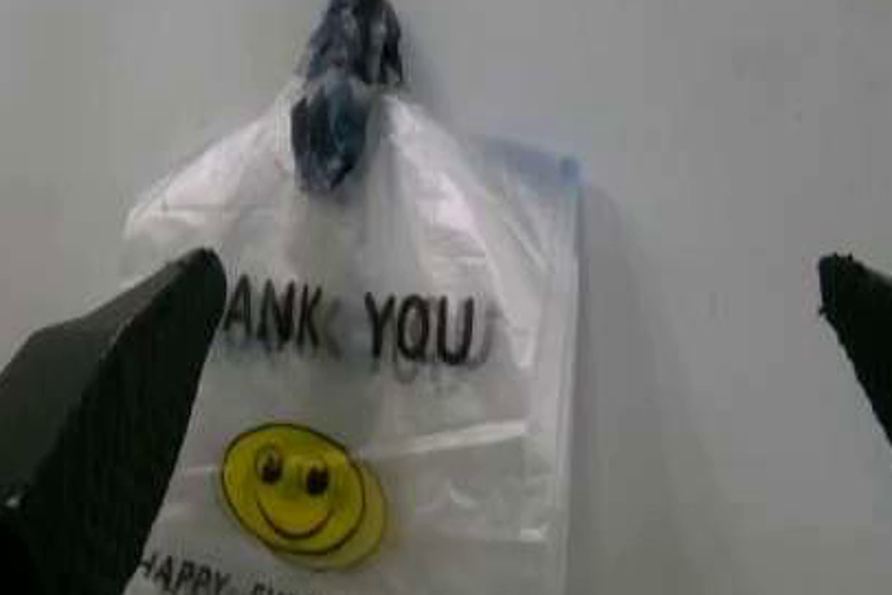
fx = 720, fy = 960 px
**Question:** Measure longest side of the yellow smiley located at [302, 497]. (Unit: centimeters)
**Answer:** Around 11.4 centimeters.

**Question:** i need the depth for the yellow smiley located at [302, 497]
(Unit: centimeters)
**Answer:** Around 44.9 centimeters.

